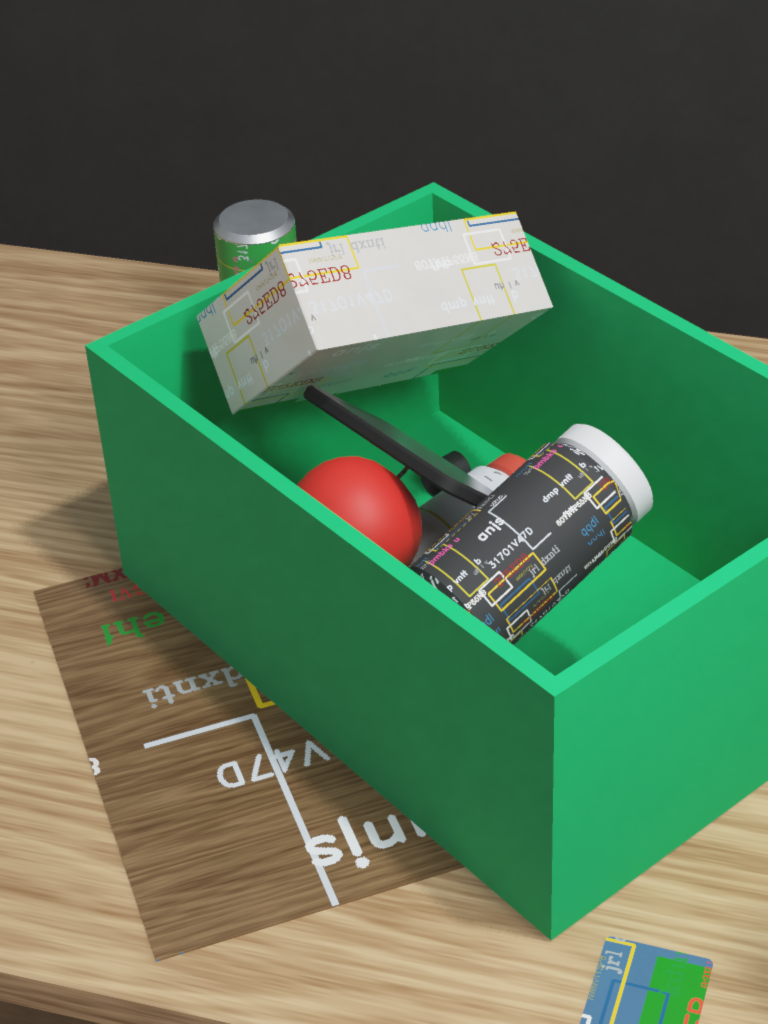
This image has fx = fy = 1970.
(1) what depth is the jar seen at x=540, y=532 at
1: 53.5 cm
2: 97.7 cm
Solution: 2
(2) What's the camera depth reading for the box seen at x=371, y=309?
1: 106.7 cm
2: 275.6 cm
3: 171.5 cm
Solution: 1
(3) Please report the distance between the lens and the phone seen at x=401, y=447.
1: 103.6 cm
2: 66.8 cm
Solution: 1
